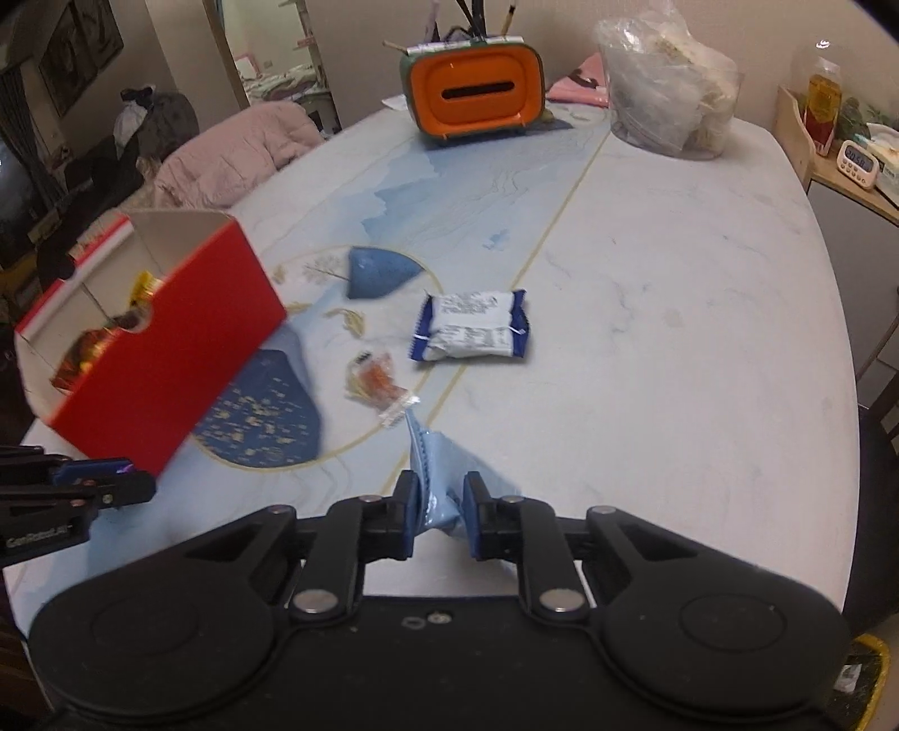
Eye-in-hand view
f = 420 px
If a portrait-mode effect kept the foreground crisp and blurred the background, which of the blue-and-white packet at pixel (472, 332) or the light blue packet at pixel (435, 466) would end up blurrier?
the blue-and-white packet
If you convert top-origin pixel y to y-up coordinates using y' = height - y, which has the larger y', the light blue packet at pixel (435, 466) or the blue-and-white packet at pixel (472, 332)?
the blue-and-white packet
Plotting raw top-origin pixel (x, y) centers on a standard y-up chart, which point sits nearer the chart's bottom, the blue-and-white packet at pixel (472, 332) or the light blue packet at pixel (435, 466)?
the blue-and-white packet
